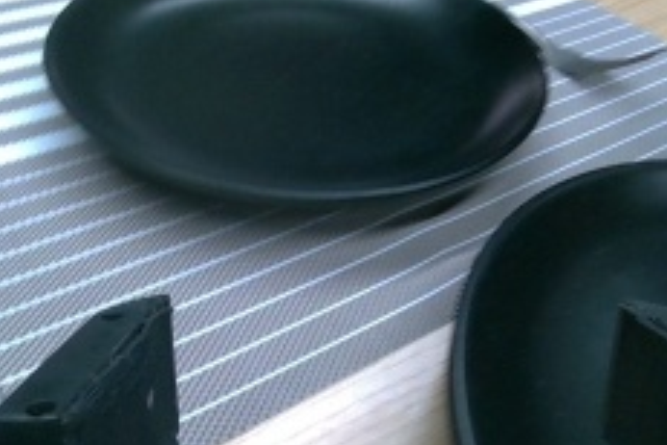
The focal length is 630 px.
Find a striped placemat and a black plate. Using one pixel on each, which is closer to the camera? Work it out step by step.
Striped placemat: pixel (304, 293), depth ≈ 21.2 cm
Black plate: pixel (275, 76), depth ≈ 28.3 cm
Depths: 21.2 < 28.3
Closer: striped placemat
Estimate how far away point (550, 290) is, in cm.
18.6
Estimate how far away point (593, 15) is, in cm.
37.5
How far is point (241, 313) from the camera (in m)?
0.204
